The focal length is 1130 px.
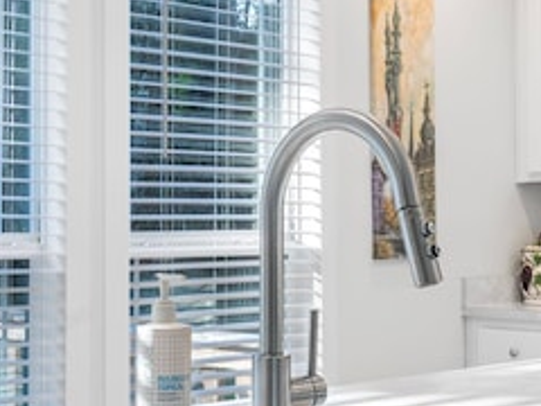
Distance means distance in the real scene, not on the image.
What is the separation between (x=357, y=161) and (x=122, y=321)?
1072 mm

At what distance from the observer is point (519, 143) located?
4.44m

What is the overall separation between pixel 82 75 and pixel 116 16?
20cm

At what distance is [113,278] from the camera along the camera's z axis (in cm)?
314

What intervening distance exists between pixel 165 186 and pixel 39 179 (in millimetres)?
416

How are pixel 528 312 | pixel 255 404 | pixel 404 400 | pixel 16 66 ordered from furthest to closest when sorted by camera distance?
pixel 528 312, pixel 16 66, pixel 404 400, pixel 255 404

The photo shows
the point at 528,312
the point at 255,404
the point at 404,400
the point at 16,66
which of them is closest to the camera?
the point at 255,404

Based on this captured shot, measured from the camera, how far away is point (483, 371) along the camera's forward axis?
2.15 meters

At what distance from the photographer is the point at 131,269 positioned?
3.23 meters

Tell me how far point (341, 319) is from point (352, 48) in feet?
2.99

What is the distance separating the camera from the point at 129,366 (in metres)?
3.16

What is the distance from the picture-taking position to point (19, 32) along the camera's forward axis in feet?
9.88

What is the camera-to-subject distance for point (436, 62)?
411cm

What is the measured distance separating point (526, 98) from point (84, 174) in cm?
204

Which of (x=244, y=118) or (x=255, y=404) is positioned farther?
(x=244, y=118)

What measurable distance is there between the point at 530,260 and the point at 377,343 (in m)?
0.84

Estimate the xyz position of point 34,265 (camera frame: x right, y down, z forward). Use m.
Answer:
(-0.64, 0.17, 3.04)

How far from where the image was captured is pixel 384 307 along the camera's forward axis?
3925 millimetres

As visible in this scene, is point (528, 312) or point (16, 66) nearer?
point (16, 66)

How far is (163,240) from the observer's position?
3.31m

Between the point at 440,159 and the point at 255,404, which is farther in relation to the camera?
the point at 440,159

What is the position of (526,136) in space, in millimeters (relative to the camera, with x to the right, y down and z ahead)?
(1001, -260, 4417)

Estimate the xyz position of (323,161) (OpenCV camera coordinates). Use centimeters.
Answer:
(17, -14, 371)
